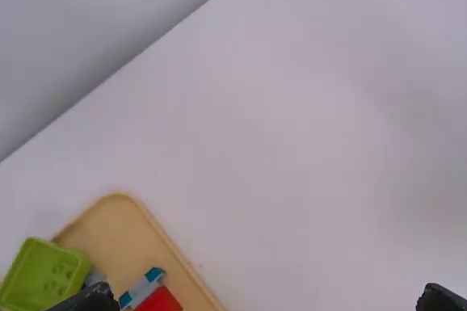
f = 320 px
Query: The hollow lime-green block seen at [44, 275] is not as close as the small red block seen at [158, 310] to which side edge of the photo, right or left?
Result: right
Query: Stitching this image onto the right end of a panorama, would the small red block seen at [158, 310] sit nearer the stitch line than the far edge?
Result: yes
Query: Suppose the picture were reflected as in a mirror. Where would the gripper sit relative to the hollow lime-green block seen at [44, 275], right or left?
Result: left
